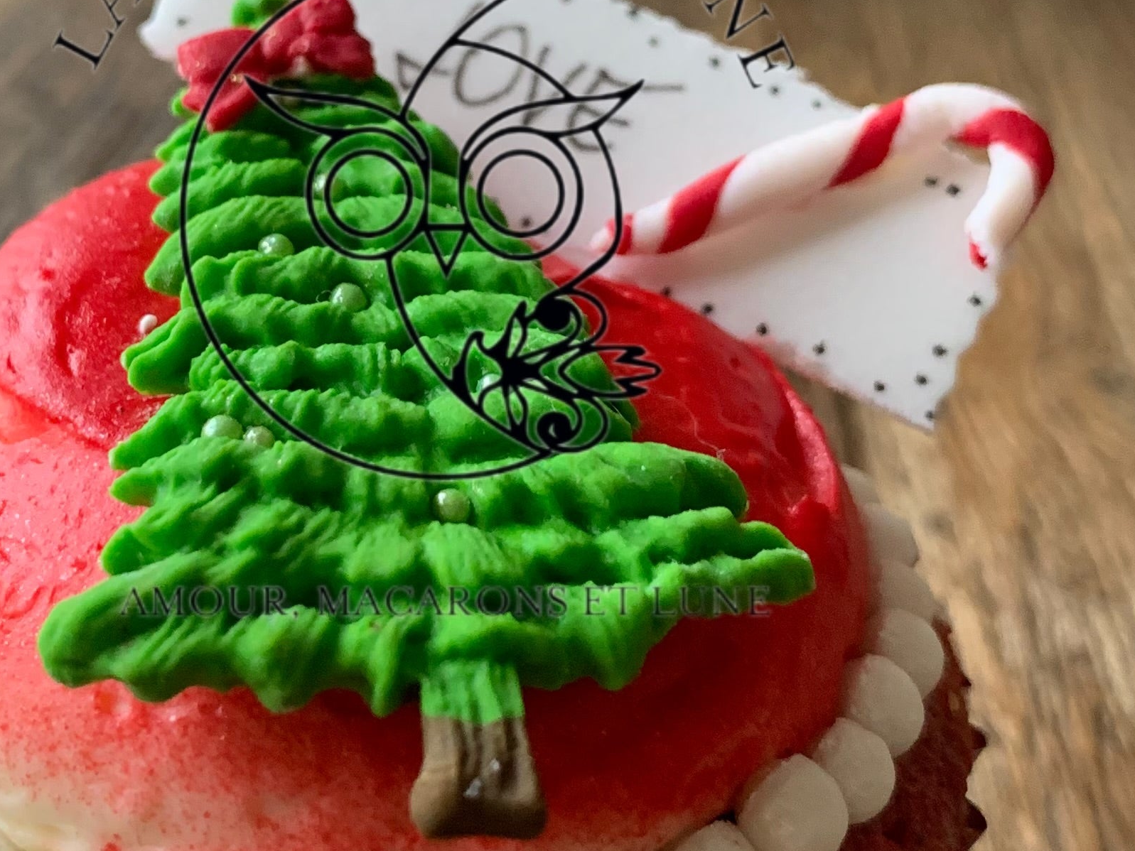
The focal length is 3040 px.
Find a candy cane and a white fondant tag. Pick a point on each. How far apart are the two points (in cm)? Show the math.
Candy cane: at (859, 160), depth ≈ 19.2 cm
White fondant tag: at (679, 122), depth ≈ 19.6 cm
Gap across the image ≈ 1.1 cm
Depth gap = 19.6 - 19.2 = 0.4 cm
Straight-line distance = √(gap across the image² + depth gap²) = √(1.1² + 0.4²) = 1.2 cm
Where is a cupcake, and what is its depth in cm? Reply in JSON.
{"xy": [352, 759], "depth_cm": 16.6}
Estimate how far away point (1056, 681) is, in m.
0.237
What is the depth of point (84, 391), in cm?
18.1
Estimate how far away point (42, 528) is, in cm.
17.5
